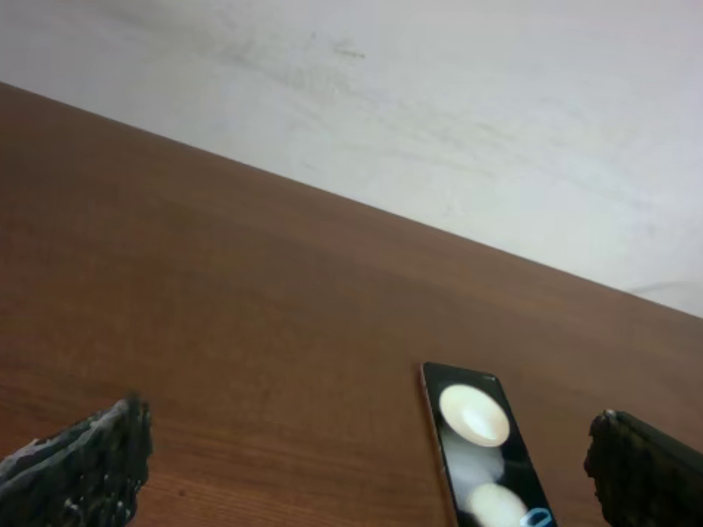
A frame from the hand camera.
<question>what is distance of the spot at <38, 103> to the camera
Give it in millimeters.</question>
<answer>Measured from the camera, the spot at <38, 103> is 575 mm away.</answer>
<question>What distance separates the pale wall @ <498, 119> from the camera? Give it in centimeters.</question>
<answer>From the lens, the pale wall @ <498, 119> is about 55.9 cm away.</answer>
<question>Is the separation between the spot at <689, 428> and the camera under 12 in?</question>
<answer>no</answer>
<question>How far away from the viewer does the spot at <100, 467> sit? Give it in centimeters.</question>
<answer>The spot at <100, 467> sits 8.1 cm from the camera.</answer>
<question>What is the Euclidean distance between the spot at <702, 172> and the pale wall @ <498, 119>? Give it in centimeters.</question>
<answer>The Euclidean distance from the spot at <702, 172> to the pale wall @ <498, 119> measures 27.1 cm.</answer>
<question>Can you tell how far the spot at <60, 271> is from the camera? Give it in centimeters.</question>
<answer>The spot at <60, 271> appears at a camera distance of 35.4 cm.</answer>
